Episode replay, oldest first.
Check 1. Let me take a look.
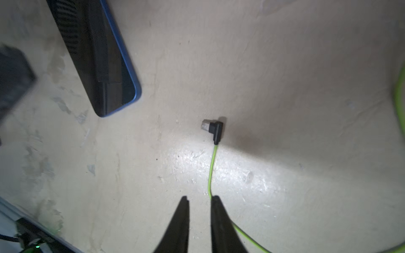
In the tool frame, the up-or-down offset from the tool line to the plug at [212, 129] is 2.5 cm up.
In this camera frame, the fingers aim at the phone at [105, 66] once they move up.
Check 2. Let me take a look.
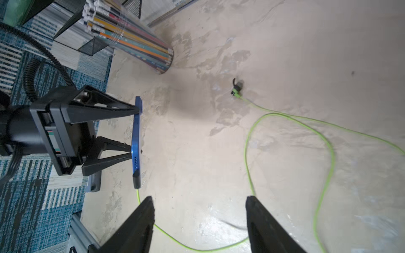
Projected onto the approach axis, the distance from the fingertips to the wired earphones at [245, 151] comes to 14.7 cm.
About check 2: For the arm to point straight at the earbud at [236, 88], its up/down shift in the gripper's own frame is 2.5 cm up.
